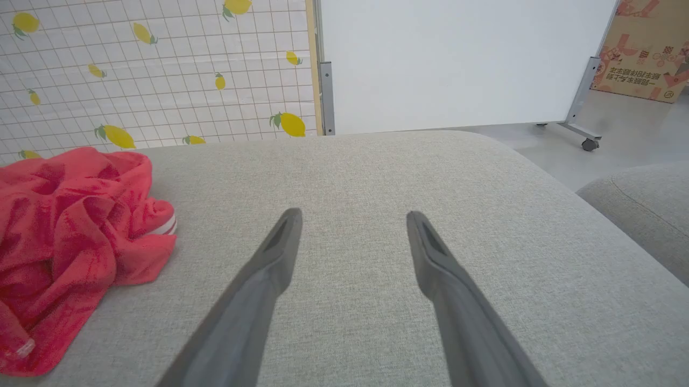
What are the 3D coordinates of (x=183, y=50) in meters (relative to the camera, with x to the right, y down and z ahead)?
(-0.477, -0.417, 0.761)

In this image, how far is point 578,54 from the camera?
1.08 m

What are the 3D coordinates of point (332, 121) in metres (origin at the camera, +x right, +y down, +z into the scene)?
(-0.055, -0.294, 1.098)

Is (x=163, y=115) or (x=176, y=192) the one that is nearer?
(x=176, y=192)

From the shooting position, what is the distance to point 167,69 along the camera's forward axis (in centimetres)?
78.3

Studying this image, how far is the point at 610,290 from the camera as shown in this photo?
0.635 feet

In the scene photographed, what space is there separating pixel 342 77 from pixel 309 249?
0.94 metres

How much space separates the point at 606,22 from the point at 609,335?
1.43 metres

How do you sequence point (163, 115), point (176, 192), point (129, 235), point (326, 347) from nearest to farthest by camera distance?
1. point (326, 347)
2. point (129, 235)
3. point (176, 192)
4. point (163, 115)

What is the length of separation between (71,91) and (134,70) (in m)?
0.22

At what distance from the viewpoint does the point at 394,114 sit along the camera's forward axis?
1138 millimetres

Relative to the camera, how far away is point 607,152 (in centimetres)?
115.0

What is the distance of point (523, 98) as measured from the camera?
116.8 centimetres

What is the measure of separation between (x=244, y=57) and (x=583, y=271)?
0.90 m

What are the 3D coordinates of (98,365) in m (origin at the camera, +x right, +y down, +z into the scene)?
(-0.151, 0.106, 0.152)

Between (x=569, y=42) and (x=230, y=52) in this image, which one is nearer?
(x=230, y=52)

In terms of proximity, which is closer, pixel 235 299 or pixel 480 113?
pixel 235 299

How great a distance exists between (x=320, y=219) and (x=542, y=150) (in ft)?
4.39

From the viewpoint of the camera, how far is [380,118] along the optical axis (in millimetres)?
1139

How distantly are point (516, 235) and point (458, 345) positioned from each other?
0.742ft

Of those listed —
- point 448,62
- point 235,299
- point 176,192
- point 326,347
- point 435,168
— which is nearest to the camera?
point 235,299

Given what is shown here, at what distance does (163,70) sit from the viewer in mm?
783

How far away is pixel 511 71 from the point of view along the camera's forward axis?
1091 millimetres
